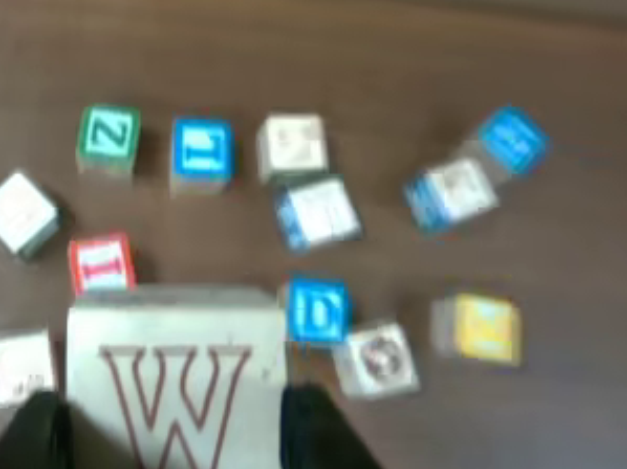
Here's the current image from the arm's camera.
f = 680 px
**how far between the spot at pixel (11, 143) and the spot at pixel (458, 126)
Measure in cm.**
approximately 27.2 centimeters

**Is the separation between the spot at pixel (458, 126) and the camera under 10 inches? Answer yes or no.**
no

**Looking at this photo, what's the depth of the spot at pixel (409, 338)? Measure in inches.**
approximately 15.8 inches

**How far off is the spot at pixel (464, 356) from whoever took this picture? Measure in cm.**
approximately 38.0 centimeters

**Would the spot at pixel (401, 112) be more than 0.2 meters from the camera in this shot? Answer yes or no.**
yes

